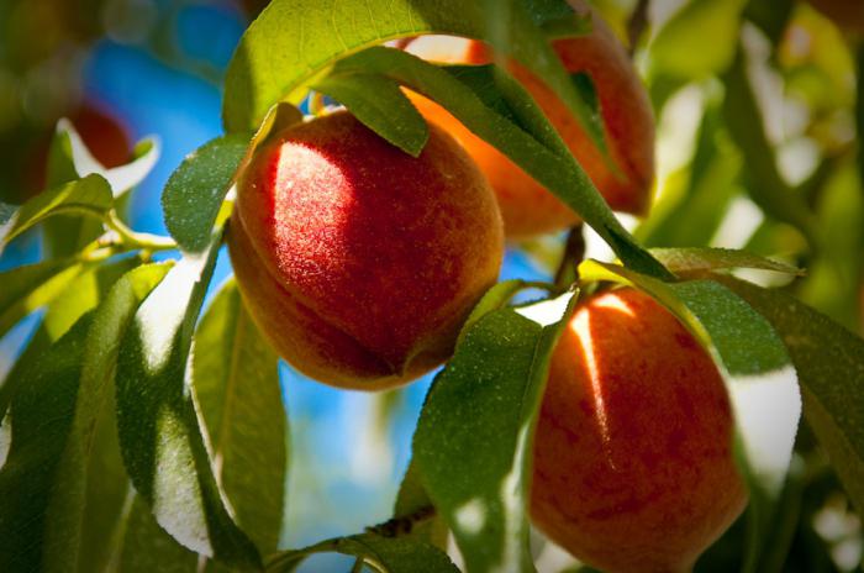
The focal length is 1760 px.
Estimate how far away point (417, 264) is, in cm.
43.5
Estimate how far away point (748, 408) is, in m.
0.367
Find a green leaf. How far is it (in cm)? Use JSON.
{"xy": [506, 133], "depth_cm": 42.9}
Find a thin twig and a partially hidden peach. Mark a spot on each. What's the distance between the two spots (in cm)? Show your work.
Thin twig: at (570, 256), depth ≈ 53.6 cm
Partially hidden peach: at (362, 250), depth ≈ 43.4 cm
Difference across the image ≈ 5.9 cm
Depth difference = 53.6 - 43.4 = 10.2 cm
Total distance = √(difference across the image² + depth difference²) = √(5.9² + 10.2²) = 11.8 cm
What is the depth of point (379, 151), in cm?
44.9
